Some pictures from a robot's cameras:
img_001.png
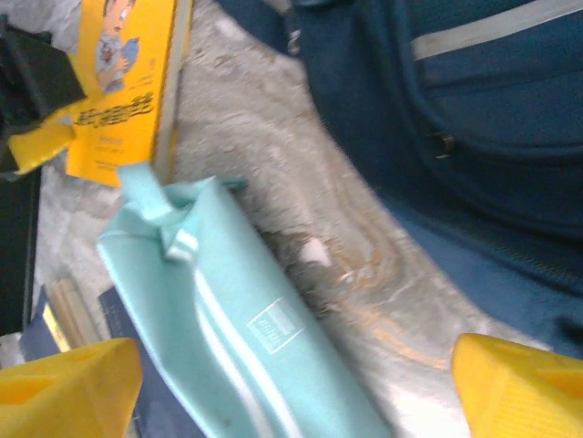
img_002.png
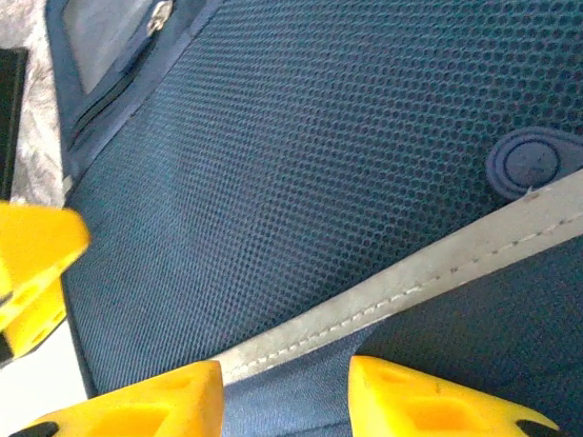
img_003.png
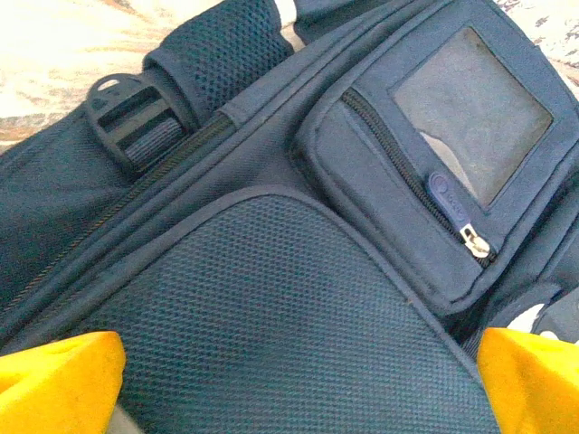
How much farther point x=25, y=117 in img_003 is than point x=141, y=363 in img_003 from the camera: 55 mm.
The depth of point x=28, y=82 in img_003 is 157 mm.
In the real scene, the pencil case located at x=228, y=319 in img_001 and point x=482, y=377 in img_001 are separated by 163 mm, point to point.
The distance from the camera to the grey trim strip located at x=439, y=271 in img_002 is 85 mm.
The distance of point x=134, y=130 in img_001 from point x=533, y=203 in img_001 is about 281 mm.
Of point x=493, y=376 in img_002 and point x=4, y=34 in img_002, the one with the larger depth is point x=4, y=34 in img_002.
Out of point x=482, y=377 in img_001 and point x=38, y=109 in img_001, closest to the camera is point x=482, y=377 in img_001.
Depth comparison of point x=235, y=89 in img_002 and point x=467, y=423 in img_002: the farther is point x=235, y=89 in img_002.
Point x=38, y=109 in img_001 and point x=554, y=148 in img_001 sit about 287 mm from each other.
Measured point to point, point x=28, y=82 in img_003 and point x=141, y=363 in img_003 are 139 mm apart.
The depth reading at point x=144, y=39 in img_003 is 186 mm.
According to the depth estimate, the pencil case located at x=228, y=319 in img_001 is 218 mm from the camera.
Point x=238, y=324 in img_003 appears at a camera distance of 112 mm.
